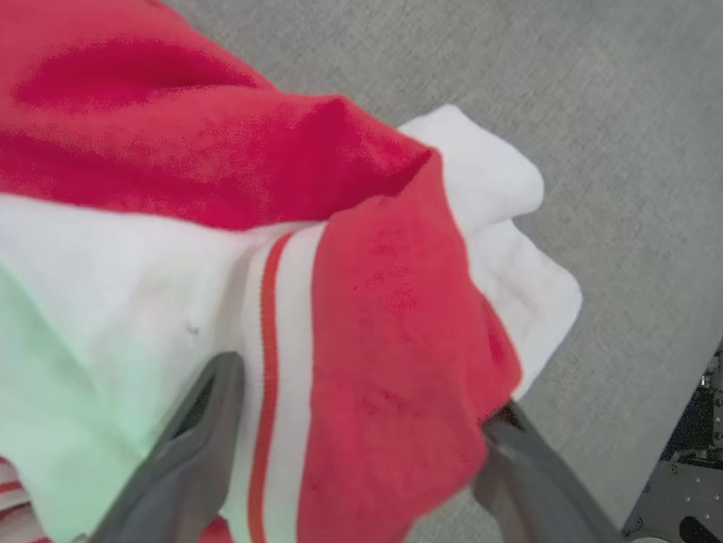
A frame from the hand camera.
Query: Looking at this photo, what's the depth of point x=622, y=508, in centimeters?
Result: 19.9
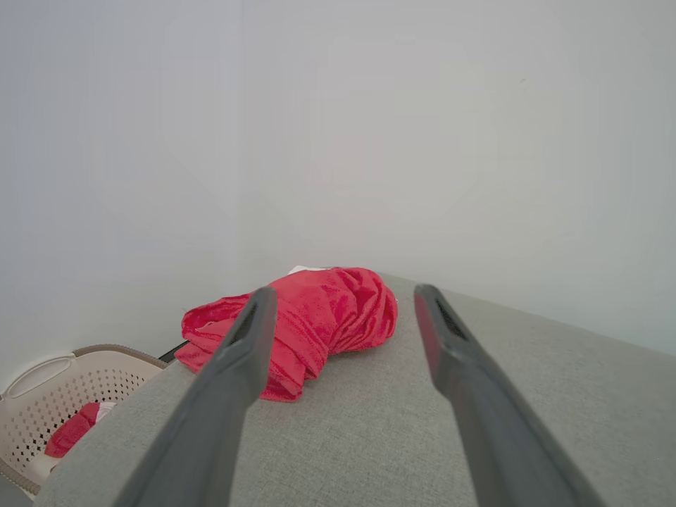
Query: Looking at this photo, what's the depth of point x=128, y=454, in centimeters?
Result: 26.6
